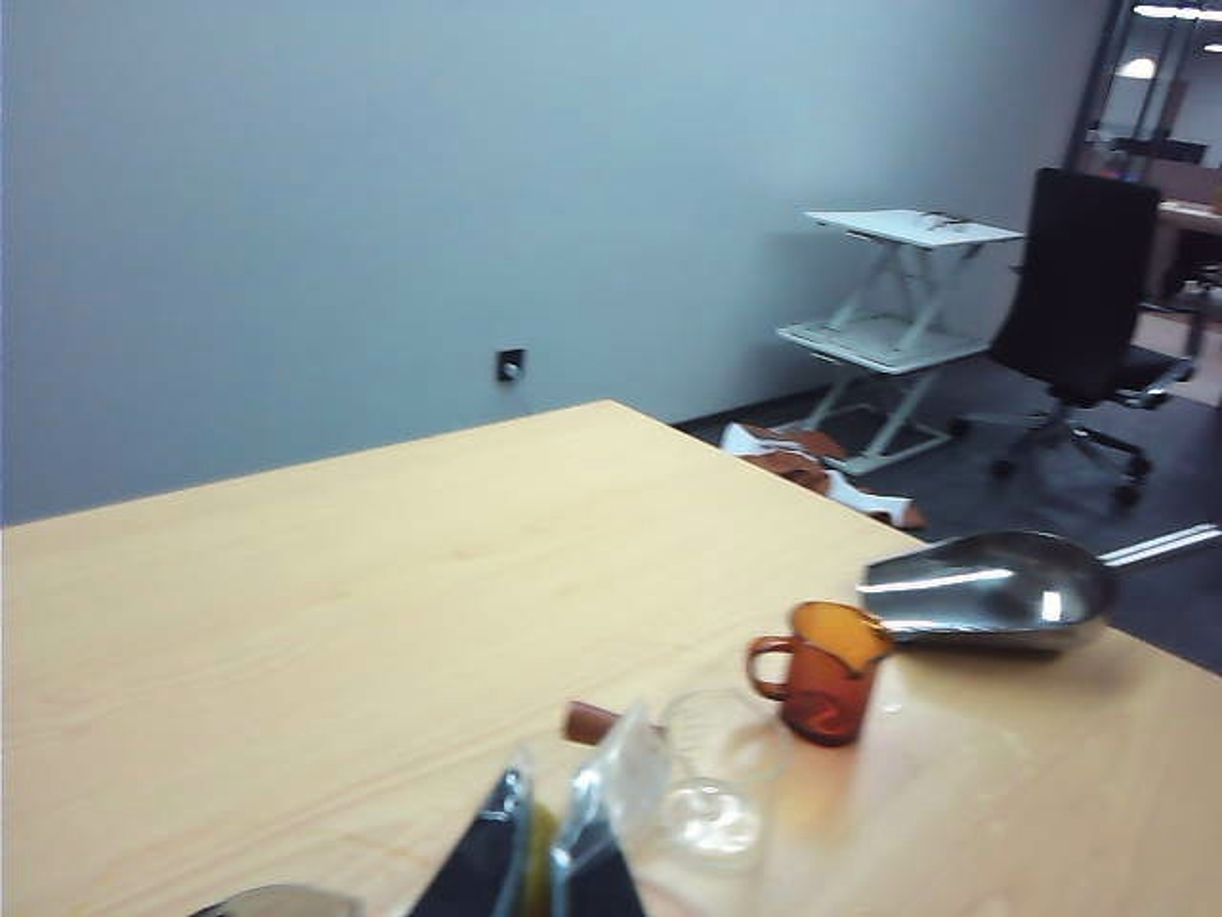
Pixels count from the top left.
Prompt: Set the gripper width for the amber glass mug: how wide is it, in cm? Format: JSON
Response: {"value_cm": 6.7}

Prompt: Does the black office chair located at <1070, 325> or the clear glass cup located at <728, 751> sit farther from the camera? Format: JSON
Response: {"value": "black office chair"}

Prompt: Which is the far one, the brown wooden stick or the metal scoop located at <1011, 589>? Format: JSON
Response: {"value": "metal scoop"}

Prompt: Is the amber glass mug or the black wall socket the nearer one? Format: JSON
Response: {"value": "amber glass mug"}

